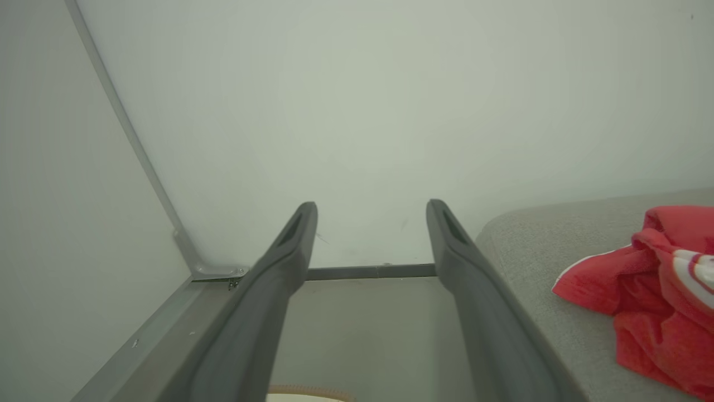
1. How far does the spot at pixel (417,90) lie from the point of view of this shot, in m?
0.61 meters
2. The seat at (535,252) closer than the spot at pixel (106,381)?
yes
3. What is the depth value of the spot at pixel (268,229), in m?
0.90 meters
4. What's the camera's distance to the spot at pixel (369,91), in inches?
25 inches
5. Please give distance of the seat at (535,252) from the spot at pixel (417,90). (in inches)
17 inches
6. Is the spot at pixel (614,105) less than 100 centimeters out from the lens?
yes
